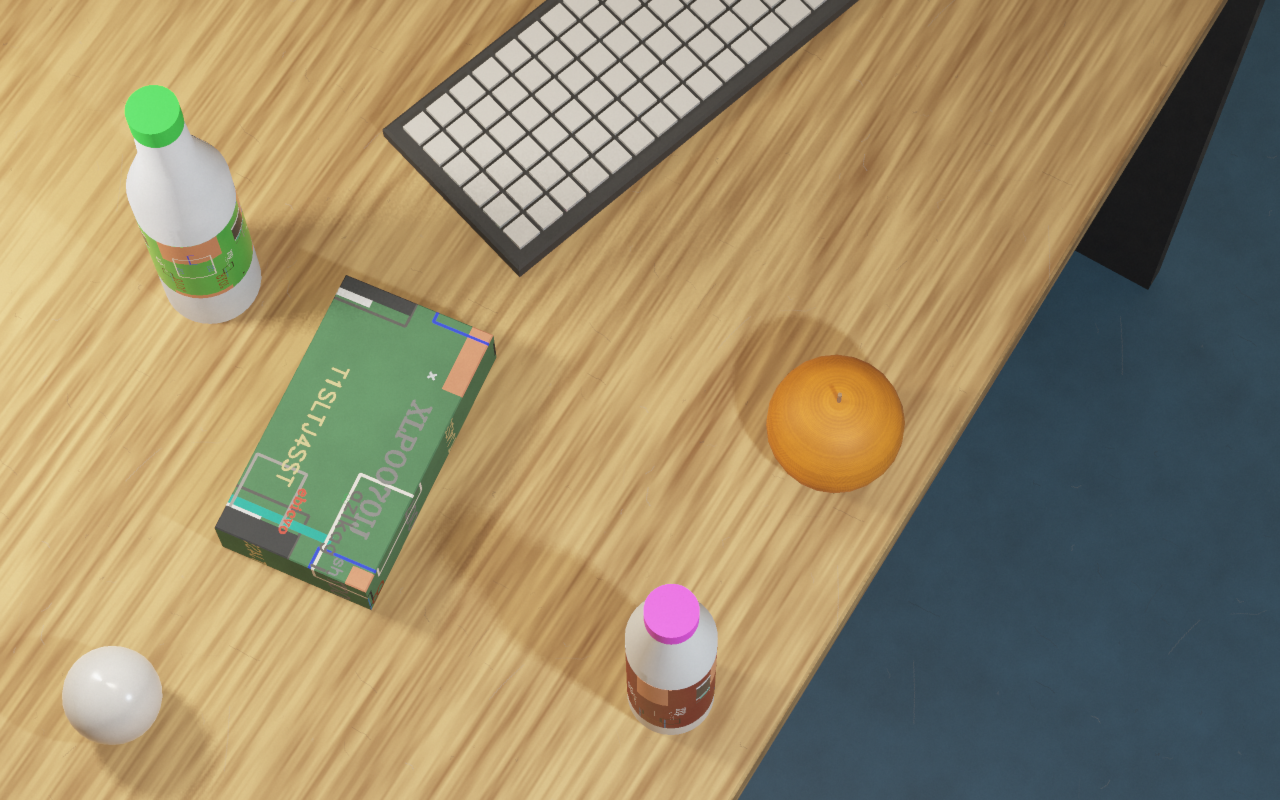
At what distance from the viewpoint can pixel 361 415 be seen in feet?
5.722

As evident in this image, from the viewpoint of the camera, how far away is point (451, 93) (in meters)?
1.844

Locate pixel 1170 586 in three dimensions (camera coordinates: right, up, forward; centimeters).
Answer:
(42.9, -15.1, 238.4)

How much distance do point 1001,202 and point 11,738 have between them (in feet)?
2.236

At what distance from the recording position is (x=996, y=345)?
1.797 metres

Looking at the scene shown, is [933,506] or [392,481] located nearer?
[392,481]

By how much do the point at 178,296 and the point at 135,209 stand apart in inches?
4.21

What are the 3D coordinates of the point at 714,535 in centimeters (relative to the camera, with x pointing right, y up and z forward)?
(4.4, -8.1, 175.4)

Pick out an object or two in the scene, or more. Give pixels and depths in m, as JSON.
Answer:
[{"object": "ball", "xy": [112, 695], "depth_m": 1.664}, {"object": "box", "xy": [357, 442], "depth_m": 1.738}]

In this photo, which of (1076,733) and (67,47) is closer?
(67,47)

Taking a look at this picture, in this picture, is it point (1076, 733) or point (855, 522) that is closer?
point (855, 522)

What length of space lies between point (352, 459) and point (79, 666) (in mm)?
198

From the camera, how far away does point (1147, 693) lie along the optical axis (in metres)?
2.352

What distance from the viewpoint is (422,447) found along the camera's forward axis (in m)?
1.736

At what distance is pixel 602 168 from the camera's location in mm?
1826

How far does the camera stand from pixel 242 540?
171.9 centimetres

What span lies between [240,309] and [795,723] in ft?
2.384

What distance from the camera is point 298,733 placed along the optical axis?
1712mm
